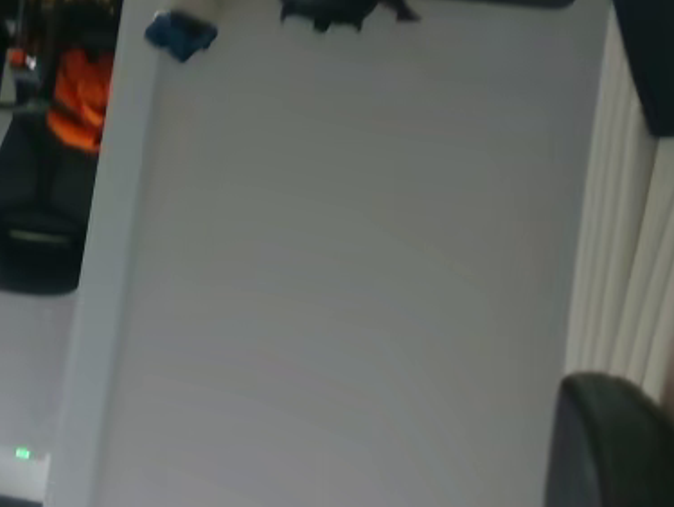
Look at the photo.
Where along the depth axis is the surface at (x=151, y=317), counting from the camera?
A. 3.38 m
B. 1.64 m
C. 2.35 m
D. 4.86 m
B. 1.64 m
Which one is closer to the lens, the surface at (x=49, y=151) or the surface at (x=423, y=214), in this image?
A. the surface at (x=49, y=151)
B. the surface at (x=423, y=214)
B. the surface at (x=423, y=214)
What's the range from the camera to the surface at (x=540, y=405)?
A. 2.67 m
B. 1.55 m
B. 1.55 m
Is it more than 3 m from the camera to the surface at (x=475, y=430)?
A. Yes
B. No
B. No
